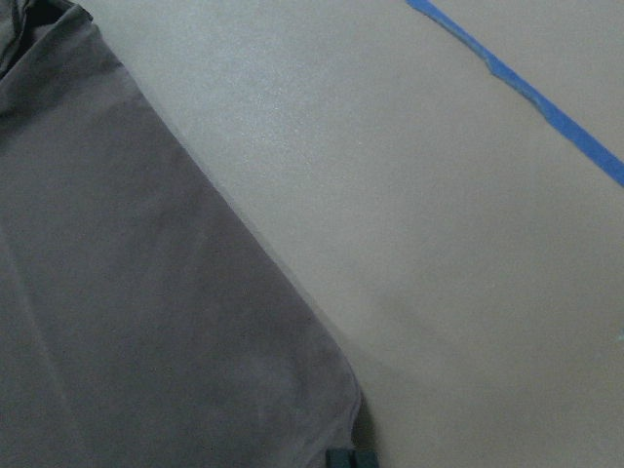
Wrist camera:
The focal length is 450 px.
depth at the spot at pixel x=581, y=106: 0.239 metres
the spot at pixel x=82, y=16 to the spot at pixel x=560, y=178 dist: 0.317 metres
true distance the spot at pixel x=449, y=389 to the spot at pixel x=351, y=370: 0.046 metres
the spot at pixel x=82, y=16 depth value: 0.306 metres
the spot at pixel x=475, y=168 distance to camera: 0.238 metres
